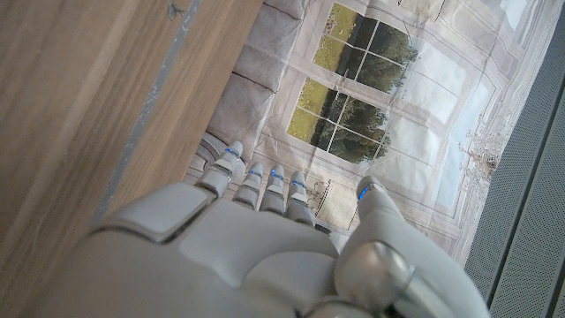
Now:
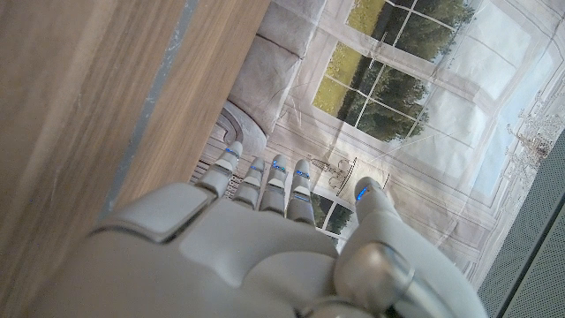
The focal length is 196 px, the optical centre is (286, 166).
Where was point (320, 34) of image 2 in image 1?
[290, 72]
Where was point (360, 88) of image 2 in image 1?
[329, 117]
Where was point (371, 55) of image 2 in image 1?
[336, 88]
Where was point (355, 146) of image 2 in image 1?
[328, 168]
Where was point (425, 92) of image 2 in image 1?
[385, 119]
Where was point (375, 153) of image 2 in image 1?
[347, 174]
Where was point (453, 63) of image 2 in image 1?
[405, 94]
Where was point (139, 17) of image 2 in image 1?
[119, 82]
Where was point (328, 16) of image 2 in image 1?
[297, 56]
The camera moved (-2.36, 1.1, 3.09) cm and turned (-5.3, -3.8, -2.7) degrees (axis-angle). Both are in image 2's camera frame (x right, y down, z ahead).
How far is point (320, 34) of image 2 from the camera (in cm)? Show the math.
Match in image 1: (290, 72)
Lens distortion: small, but non-square pixels can throw off triangulation
Depth by eye ≈ 46.8 cm
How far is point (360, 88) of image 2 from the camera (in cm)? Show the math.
Match in image 1: (329, 117)
Lens distortion: small, but non-square pixels can throw off triangulation
Depth by eye ≈ 49.0 cm
